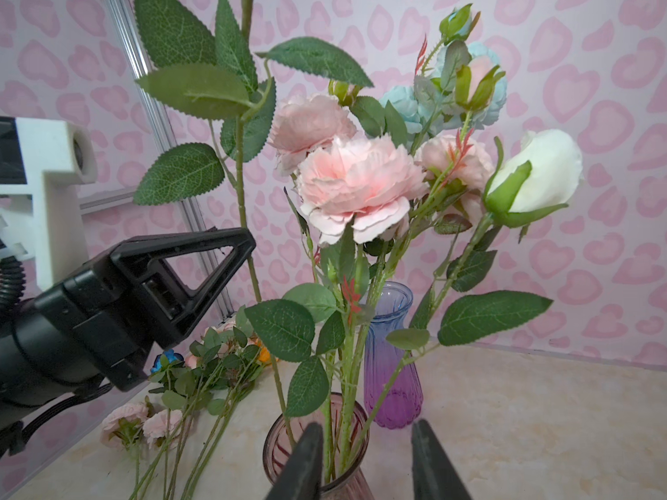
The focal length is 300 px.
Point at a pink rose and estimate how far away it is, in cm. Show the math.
Pixel: (360, 180)
Opposite edges: (307, 218), (408, 153)
Apparent size = √((408 - 307)² + (218 - 153)²) = 120 px
Physical size ≈ 6.5 cm
Depth = focal length × physical size / apparent size = 300 × 6.5 / 120 = 16.2 cm
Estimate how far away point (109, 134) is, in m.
0.686
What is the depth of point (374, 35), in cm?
54.1
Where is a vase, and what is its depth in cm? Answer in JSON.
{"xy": [398, 413], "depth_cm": 48.7}
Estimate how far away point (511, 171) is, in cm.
18.7
